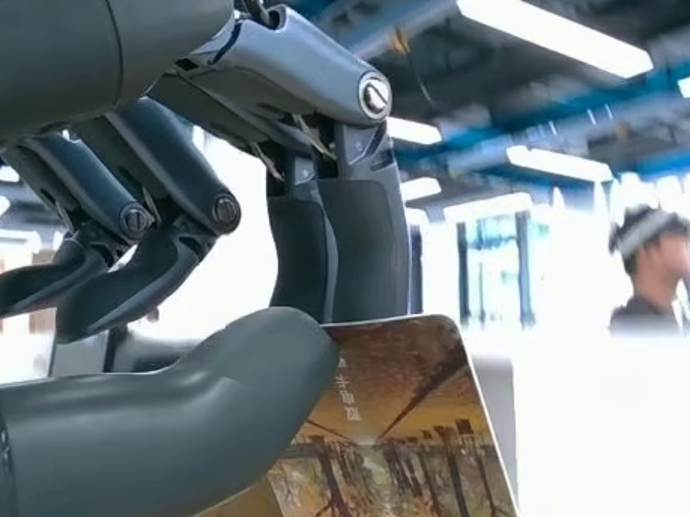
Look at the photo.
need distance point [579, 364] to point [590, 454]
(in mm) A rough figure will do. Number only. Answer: 48
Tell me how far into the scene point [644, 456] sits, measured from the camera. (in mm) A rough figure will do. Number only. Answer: 365
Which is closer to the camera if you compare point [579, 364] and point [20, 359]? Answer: point [579, 364]
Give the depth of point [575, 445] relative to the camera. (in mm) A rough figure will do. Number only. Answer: 346
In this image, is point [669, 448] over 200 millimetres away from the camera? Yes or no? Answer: yes
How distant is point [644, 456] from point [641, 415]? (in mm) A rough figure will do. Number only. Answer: 22
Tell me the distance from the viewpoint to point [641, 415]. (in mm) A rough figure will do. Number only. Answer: 366
